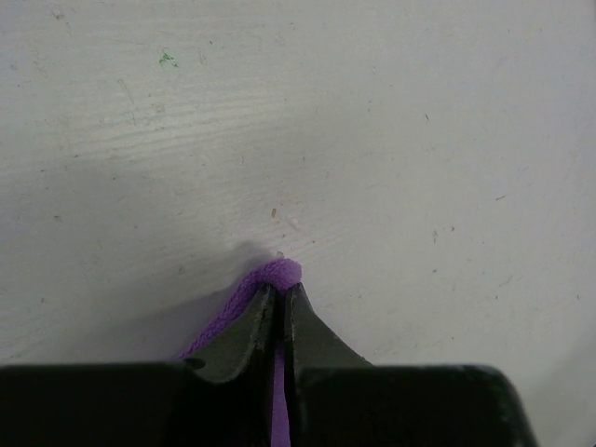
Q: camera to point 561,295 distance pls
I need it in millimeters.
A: 283 millimeters
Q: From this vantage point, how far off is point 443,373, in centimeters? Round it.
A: 3 centimeters
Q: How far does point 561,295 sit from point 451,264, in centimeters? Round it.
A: 14 centimeters
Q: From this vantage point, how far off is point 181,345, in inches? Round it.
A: 6 inches
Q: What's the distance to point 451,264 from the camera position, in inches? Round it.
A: 8 inches
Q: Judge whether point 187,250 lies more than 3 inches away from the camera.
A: Yes
